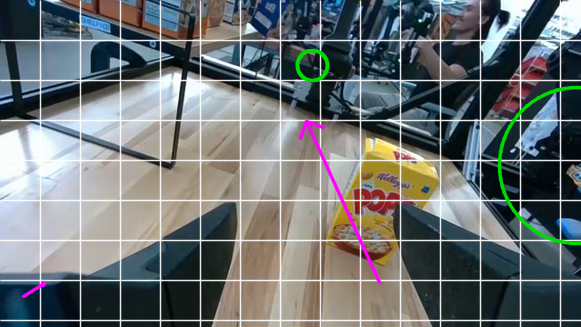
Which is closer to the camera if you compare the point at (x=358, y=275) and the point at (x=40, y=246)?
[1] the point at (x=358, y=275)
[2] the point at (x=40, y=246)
2
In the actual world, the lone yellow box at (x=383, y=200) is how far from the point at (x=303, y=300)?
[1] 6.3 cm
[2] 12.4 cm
2
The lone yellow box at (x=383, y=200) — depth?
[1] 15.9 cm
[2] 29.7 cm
2
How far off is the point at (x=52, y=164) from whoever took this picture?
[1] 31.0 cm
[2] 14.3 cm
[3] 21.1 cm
1
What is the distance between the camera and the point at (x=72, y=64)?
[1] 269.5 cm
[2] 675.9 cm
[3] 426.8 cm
1
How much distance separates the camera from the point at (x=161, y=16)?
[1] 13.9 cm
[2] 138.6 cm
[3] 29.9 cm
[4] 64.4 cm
3
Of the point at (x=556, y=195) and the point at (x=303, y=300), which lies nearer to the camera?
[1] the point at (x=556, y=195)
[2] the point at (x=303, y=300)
2
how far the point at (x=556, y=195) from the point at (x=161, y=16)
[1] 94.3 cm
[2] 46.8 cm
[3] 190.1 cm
1
